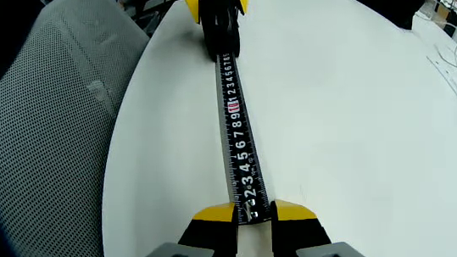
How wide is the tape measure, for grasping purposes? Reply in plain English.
Close to 0.025 meters.
